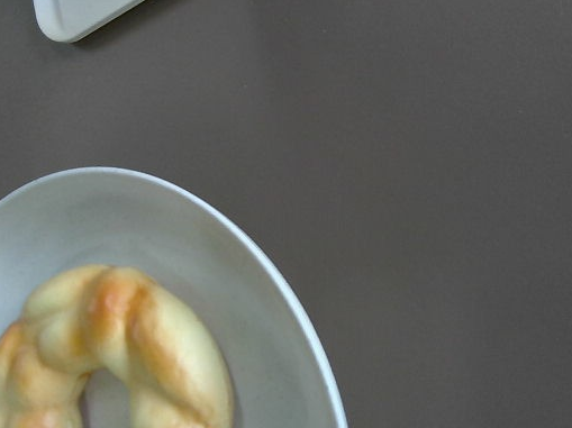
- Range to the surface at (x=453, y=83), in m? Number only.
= 0.282
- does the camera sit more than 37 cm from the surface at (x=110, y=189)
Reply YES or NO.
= NO
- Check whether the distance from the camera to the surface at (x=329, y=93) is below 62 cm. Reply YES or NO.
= YES
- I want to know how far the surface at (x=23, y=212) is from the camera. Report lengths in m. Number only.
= 0.200
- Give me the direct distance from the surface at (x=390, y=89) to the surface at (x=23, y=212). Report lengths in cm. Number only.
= 20.1
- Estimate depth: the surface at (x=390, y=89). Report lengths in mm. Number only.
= 298
